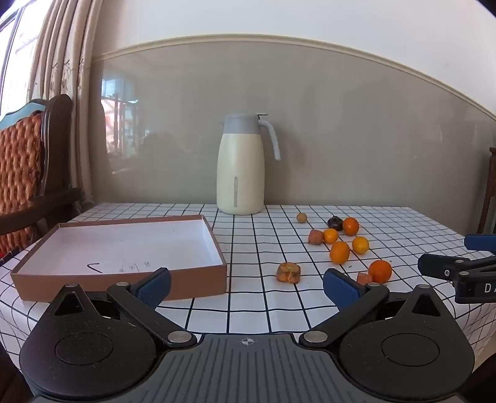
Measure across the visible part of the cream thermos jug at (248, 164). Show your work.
True size ~ 27.2 cm
Endpoints: (246, 214), (251, 114)
Size in pixels = sqrt((251 - 246)**2 + (214 - 114)**2) = 100 px
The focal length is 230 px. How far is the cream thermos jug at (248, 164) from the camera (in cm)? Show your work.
Depth = focal length * true size / size in pixels = 230 * 27.2 / 100 = 62.6 cm
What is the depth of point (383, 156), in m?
0.737
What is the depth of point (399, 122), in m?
0.699
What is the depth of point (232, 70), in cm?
65.0
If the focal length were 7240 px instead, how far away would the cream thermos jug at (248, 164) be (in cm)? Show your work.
Depth = focal length * true size / size in pixels = 7240 * 27.2 / 100 = 1969.3 cm
